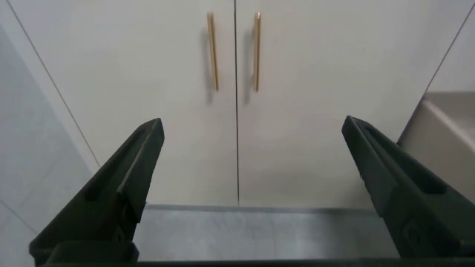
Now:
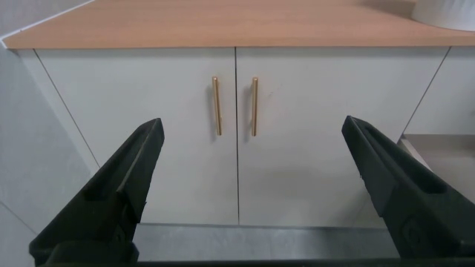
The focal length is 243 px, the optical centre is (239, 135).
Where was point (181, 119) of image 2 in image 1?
[173, 74]
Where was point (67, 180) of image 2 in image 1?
[44, 147]
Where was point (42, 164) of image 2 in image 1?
[13, 123]
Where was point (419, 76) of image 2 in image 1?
[449, 14]
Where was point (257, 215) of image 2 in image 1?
[258, 194]
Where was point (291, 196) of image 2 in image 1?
[296, 171]
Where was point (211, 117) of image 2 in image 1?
[207, 70]
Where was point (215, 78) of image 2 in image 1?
[211, 16]
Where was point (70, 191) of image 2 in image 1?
[49, 160]
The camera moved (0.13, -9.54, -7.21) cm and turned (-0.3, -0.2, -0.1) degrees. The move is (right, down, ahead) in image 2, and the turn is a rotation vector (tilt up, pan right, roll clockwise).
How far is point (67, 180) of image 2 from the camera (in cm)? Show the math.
Match in image 1: (44, 147)
Lens distortion: too large to triangulate
Depth ≈ 63.1 cm
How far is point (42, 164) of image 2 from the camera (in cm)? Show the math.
Match in image 1: (13, 123)
Lens distortion: too large to triangulate
Depth ≈ 55.5 cm
